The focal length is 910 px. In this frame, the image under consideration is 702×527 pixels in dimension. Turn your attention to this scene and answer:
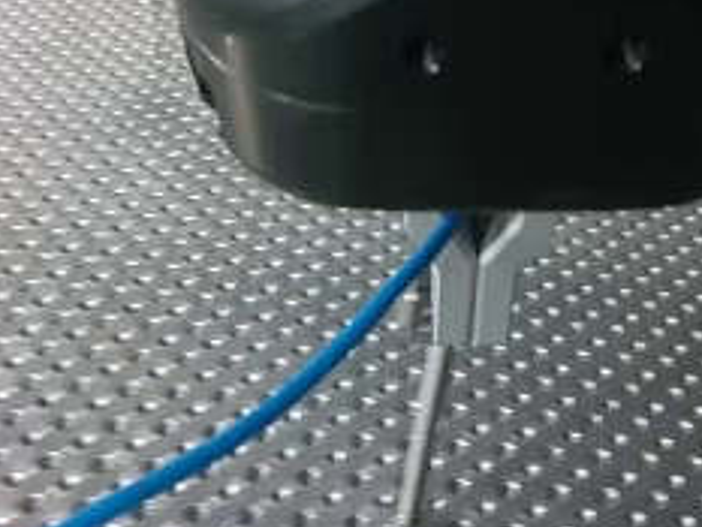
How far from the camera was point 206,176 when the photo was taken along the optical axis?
0.520 m

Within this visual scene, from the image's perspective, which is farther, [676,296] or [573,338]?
[676,296]

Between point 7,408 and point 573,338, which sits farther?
point 573,338

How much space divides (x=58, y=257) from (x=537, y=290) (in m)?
0.238

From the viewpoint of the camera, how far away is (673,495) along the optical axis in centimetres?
36.3

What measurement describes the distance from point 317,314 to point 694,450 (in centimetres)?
17.9

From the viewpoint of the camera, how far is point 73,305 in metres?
0.430

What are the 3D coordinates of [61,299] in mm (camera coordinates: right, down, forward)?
(-134, 17, 433)

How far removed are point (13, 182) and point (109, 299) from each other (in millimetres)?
112

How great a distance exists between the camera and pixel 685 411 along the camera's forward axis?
0.400 meters

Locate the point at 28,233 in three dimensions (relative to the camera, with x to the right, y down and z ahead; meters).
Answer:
(-0.161, -0.015, 0.469)

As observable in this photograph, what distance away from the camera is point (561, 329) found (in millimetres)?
438

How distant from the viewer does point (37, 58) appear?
612 mm

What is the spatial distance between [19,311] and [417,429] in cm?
21.3

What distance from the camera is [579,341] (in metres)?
0.431

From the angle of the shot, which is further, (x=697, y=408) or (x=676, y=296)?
(x=676, y=296)

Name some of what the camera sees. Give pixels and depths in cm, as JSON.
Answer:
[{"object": "post", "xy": [423, 447], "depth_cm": 31.2}]

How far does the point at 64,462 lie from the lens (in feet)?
1.180
